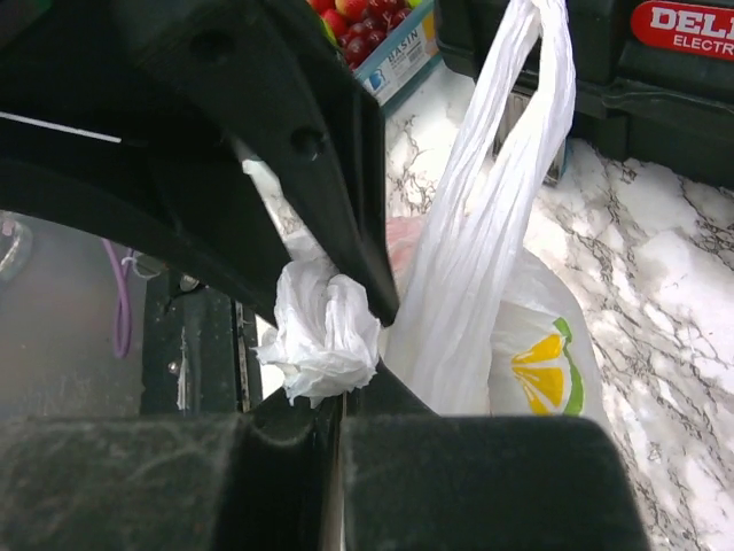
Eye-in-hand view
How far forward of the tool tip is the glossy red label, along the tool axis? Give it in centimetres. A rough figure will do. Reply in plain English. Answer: About 16 centimetres.
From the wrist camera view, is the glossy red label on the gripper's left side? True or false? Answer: False
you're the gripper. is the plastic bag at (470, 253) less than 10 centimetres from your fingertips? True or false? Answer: True
